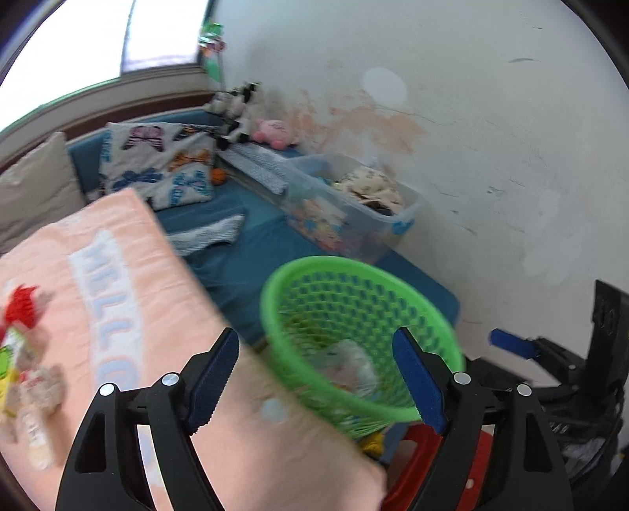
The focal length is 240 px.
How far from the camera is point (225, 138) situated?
3.446ft

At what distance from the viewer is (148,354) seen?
0.196 metres

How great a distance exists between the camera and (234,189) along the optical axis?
107.1 centimetres

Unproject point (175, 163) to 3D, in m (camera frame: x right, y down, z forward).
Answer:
(-0.634, -0.476, 0.907)

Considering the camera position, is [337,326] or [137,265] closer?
[137,265]

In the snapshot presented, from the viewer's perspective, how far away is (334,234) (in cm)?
76.5

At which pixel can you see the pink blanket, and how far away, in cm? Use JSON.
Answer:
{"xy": [118, 299], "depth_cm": 23.0}

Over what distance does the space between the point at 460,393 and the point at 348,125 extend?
1013 millimetres

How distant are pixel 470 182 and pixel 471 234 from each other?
18.0cm

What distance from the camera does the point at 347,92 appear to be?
0.782 m

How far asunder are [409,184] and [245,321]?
28.17 inches

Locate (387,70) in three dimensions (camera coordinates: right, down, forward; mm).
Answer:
(268, -711, 628)

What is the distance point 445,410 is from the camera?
0.061 m

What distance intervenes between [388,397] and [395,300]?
17.1 centimetres

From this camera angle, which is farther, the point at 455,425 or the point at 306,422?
the point at 306,422

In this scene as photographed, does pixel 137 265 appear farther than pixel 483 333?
No

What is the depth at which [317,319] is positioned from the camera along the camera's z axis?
1.382 ft

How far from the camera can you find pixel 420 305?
1.188 ft
